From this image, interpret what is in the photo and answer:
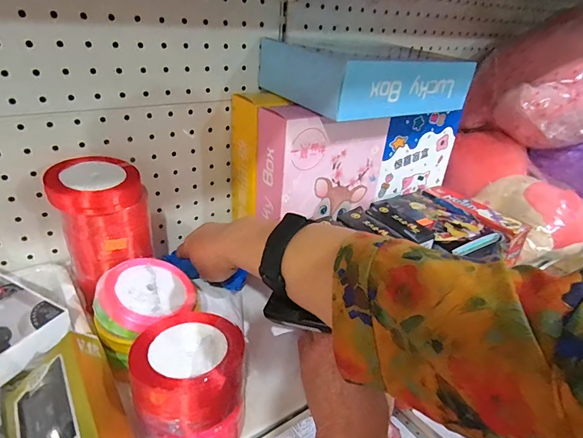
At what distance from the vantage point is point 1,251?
0.42 meters

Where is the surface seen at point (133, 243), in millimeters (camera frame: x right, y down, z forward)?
(-177, 27, 428)

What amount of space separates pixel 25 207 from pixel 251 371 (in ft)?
0.98

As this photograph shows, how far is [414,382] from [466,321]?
56 millimetres

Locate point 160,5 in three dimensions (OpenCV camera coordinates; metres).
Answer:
(-0.137, -0.223, 0.400)

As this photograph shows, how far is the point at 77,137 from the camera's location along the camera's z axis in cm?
40.8

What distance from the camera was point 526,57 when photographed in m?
0.59

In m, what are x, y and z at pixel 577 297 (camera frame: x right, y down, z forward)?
(0.134, 0.036, 0.179)

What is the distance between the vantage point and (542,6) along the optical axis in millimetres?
777

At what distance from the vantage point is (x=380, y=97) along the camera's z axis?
1.355 ft

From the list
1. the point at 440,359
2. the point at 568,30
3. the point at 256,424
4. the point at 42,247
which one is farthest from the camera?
the point at 568,30

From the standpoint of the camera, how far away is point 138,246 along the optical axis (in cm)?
43.4

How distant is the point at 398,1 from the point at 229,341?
546 millimetres

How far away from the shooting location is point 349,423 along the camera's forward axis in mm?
305

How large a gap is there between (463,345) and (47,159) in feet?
1.38

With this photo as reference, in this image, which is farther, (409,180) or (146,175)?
(409,180)

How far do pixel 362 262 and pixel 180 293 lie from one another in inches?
8.20

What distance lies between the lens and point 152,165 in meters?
0.47

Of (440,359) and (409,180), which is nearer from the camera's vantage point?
(440,359)

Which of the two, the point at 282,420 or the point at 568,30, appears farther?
the point at 568,30

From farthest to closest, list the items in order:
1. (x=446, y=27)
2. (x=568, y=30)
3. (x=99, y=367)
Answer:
(x=446, y=27), (x=568, y=30), (x=99, y=367)

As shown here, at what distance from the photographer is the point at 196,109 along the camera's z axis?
18.48 inches

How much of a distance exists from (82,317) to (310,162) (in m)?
0.29
